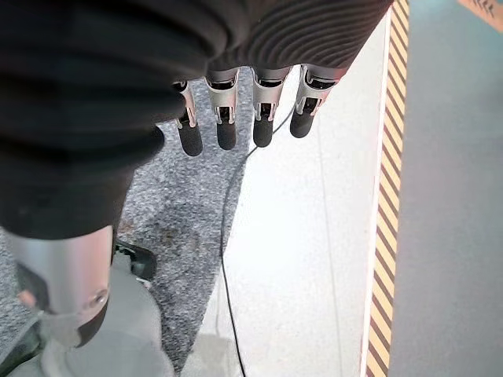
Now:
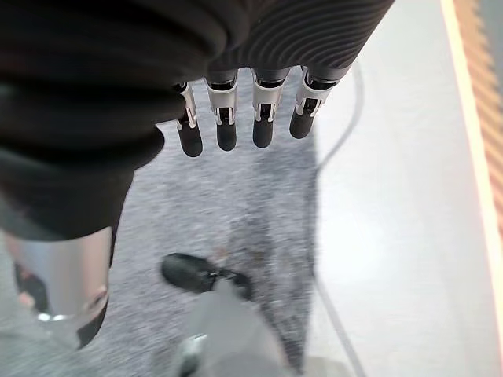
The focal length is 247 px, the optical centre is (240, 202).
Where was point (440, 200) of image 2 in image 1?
[339, 204]
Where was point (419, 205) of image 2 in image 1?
[323, 205]
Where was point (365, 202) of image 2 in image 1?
[281, 194]
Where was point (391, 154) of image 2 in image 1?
[311, 155]
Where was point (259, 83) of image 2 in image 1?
on the gripper
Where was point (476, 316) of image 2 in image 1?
[347, 304]
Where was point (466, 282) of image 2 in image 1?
[344, 275]
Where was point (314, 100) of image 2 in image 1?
on the gripper
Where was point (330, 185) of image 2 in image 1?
[253, 173]
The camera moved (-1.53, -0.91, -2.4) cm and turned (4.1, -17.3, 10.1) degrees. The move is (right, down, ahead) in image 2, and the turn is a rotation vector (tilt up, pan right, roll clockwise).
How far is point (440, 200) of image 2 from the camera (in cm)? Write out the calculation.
Match in image 1: (339, 204)
Lens distortion: small
Without the rotation = (339, 204) rotated by (-4.1, 17.3, -10.1) degrees = (441, 196)
Disparity in y = 196 - 200 = -4 px, too small to triangulate
Estimated depth: about 59.8 cm
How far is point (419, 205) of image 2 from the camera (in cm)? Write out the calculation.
Match in image 1: (323, 205)
Lens distortion: small
Without the rotation = (323, 205) rotated by (-4.1, 17.3, -10.1) degrees = (419, 200)
Disparity in y = 200 - 205 = -5 px, too small to triangulate
Estimated depth: about 59.4 cm
